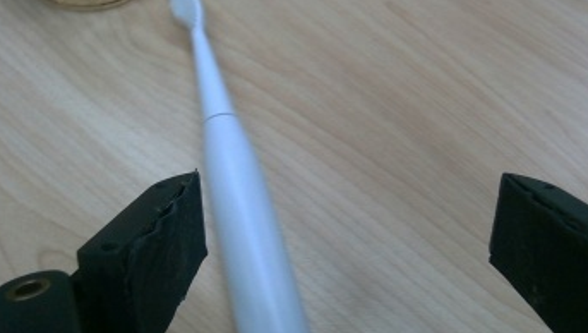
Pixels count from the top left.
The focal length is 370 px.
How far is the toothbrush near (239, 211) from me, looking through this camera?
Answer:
14.8 centimetres
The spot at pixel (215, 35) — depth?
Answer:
20.5 centimetres
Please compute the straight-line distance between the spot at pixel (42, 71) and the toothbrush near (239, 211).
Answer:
12.2 centimetres
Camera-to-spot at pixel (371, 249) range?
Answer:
16.4 centimetres
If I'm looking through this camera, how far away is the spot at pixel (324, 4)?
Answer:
22.5 centimetres
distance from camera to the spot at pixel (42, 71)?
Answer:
18.4 centimetres
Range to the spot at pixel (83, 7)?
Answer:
20.0 centimetres
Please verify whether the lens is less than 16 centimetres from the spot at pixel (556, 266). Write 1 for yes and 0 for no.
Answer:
1
